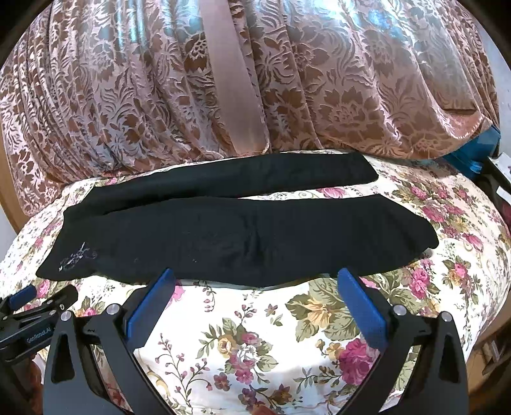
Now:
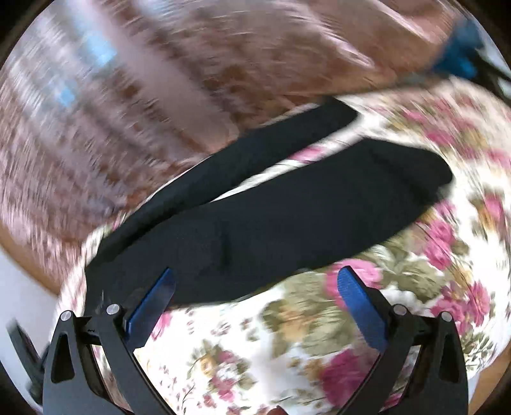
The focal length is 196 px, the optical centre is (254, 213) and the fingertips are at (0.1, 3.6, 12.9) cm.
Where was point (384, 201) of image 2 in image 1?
[387, 245]
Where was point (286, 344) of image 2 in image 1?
[311, 330]
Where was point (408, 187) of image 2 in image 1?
[405, 240]
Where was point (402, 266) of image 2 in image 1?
[394, 290]
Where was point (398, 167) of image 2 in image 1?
[400, 224]
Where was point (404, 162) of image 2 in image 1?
[405, 222]
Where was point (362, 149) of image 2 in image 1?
[376, 202]
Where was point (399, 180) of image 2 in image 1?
[400, 233]
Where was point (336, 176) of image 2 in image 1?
[353, 215]
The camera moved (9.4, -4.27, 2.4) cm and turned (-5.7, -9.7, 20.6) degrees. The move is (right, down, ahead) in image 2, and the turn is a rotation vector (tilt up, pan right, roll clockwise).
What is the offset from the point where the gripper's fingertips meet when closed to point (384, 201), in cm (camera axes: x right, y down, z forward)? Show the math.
Same point in image 1: (387, 245)
Lens distortion: too large to triangulate
Depth by eye ≈ 18.1 cm
Right of the camera ≈ 14.3 cm
Down from the camera ≈ -1.3 cm
Offset = (right, down, depth) − fingertips = (14.3, -1.3, 18.1) − (0.1, 3.6, 12.9) = (14.2, -4.9, 5.2) cm
Would the fingertips close on that exact spot? no
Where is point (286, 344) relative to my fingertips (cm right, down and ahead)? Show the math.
Same point in image 1: (311, 330)
Lens distortion: too large to triangulate
Depth by eye ≈ 14.2 cm
Right of the camera ≈ 2.8 cm
Down from the camera ≈ 11.5 cm
Offset = (right, down, depth) − fingertips = (2.8, 11.5, 14.2) − (0.1, 3.6, 12.9) = (2.7, 7.9, 1.3) cm
Would the fingertips close on that exact spot? no
